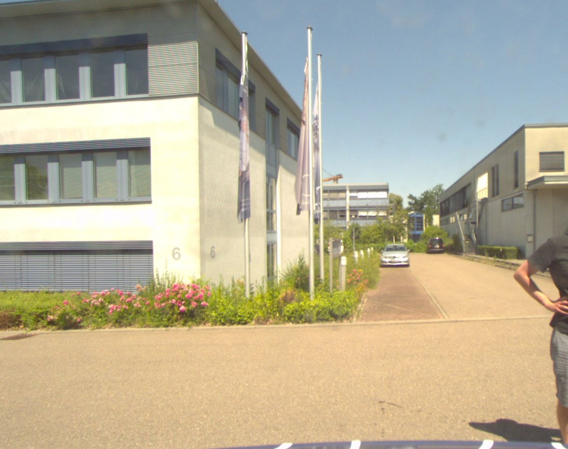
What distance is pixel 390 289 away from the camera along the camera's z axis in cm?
1268

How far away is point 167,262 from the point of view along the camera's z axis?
1299cm

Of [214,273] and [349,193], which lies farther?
[349,193]

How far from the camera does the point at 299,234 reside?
22.9 metres

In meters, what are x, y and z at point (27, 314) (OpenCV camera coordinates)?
(-5.54, 2.06, 9.88)

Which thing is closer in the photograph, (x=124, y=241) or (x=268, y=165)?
(x=124, y=241)

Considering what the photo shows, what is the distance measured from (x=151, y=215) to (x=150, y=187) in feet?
2.79

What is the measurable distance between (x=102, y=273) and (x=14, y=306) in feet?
10.4

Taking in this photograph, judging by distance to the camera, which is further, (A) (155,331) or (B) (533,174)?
(B) (533,174)

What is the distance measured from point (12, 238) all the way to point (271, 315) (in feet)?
34.1

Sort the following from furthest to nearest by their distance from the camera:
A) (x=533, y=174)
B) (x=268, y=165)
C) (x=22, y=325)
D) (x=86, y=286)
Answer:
1. (x=533, y=174)
2. (x=268, y=165)
3. (x=86, y=286)
4. (x=22, y=325)

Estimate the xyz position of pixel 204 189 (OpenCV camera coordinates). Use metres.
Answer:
(-2.31, -1.07, 13.06)

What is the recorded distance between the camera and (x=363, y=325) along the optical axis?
25.8 feet

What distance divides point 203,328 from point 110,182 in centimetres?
737

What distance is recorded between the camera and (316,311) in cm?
804

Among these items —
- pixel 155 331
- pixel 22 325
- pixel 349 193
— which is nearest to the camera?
pixel 155 331

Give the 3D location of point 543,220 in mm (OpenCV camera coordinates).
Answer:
(17505, -312, 23507)

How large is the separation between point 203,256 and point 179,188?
2209mm

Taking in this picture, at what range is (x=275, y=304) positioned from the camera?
8485 mm

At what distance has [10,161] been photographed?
49.9 feet

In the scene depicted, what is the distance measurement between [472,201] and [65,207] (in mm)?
33518

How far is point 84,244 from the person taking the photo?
13.9 m

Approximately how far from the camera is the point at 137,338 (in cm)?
853
